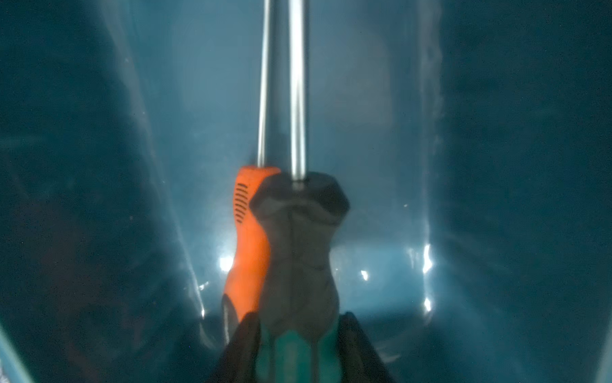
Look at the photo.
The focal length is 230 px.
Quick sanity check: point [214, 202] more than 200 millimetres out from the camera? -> No.
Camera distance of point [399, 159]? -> 113 millimetres.
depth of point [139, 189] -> 104 millimetres.
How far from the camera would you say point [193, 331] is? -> 131 millimetres.
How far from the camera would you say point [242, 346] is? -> 73 millimetres.
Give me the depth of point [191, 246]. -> 120 millimetres.
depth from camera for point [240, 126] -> 103 millimetres.
